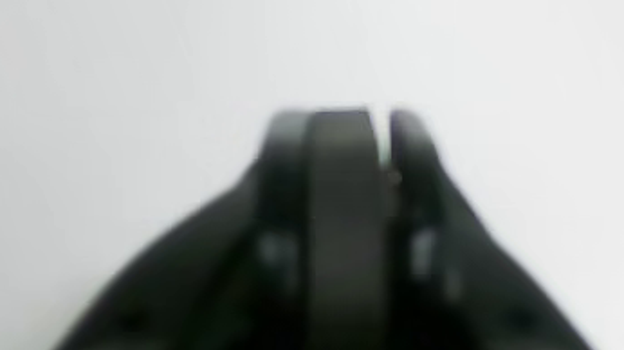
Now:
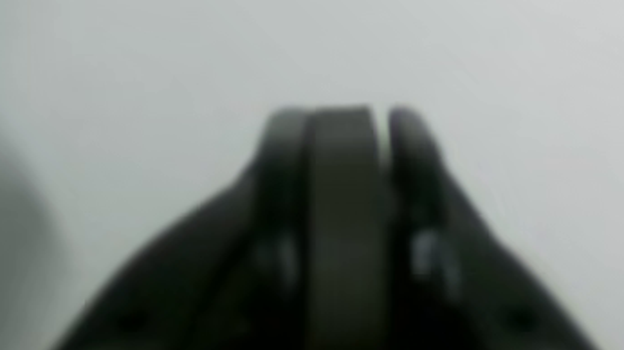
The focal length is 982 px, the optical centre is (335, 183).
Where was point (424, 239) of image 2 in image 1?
on the gripper
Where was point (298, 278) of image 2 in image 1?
on the gripper
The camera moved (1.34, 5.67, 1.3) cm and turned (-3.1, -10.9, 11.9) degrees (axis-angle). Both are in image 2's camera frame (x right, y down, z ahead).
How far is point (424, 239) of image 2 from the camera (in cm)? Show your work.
Same point in image 1: it moves with the camera, so can't triangulate
Depth ≈ 9.4 cm
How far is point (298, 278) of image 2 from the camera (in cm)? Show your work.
Same point in image 1: it moves with the camera, so can't triangulate
Depth ≈ 9.5 cm
